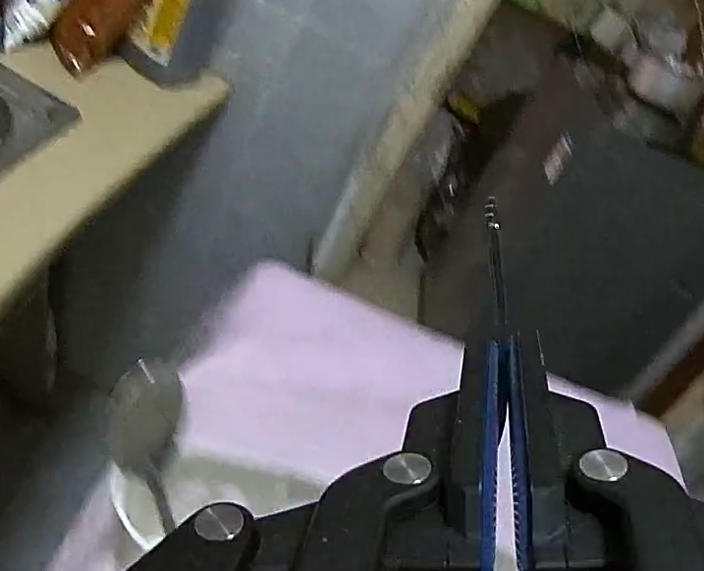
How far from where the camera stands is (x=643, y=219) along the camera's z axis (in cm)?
115.8

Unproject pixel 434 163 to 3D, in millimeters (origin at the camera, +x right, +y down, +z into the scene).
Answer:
(238, -356, 1732)

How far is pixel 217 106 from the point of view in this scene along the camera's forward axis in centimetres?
74.3

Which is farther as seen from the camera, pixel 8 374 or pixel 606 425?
pixel 8 374

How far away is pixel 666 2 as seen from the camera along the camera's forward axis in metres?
1.700

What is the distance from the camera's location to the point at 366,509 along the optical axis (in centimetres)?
7.8

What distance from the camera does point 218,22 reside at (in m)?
0.683

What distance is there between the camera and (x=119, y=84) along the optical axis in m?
0.650

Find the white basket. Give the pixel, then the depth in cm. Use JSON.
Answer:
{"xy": [211, 481], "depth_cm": 25.1}

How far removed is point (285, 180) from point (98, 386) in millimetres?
663

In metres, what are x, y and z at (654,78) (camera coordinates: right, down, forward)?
(0.723, -0.496, 1.271)

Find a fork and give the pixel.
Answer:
(497, 266)

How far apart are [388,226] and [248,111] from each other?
43.75 inches

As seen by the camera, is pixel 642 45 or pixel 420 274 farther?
pixel 420 274

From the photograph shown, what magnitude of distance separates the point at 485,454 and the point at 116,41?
0.719 m

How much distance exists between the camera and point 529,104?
1513 millimetres

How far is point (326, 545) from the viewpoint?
7.2 cm

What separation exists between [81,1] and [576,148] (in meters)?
0.949

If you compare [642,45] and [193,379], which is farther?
[642,45]
